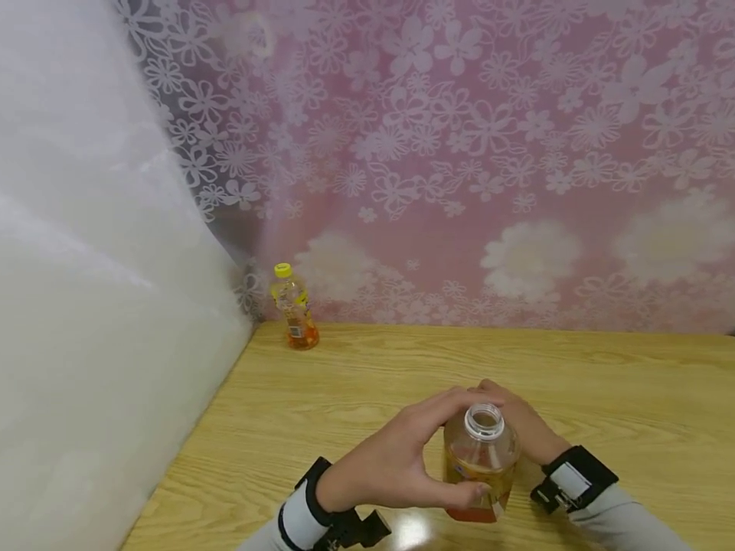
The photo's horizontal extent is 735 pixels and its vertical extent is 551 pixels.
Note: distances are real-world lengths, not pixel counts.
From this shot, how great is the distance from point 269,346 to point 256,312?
4.10 inches

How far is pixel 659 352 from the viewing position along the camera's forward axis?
0.692 metres

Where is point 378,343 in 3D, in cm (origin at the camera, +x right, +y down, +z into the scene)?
(2.3, 16.1, 78.8)

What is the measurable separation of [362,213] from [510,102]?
297mm

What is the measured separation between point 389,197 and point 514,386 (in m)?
0.436

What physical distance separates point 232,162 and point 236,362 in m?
0.449

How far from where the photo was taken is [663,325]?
726 millimetres

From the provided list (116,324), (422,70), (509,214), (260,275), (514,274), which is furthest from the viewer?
(260,275)

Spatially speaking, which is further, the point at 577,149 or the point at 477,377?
the point at 477,377

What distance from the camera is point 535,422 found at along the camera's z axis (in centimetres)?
48.7

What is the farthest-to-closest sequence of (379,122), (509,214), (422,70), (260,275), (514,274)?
1. (260,275)
2. (514,274)
3. (509,214)
4. (379,122)
5. (422,70)

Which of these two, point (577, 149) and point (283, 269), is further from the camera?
point (283, 269)

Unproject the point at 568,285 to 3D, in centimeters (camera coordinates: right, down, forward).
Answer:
(38.8, 2.1, 70.3)

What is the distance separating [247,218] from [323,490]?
53.6 centimetres

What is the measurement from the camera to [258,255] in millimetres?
766

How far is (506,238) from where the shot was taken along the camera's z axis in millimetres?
664

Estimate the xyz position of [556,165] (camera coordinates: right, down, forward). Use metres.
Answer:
(0.296, -0.190, 0.569)

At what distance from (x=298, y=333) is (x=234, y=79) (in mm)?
503

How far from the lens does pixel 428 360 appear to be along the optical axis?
2.411ft

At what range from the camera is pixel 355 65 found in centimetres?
50.9

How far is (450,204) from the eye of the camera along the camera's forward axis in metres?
0.632

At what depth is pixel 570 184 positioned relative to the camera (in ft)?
1.908

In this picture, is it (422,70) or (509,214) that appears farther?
(509,214)
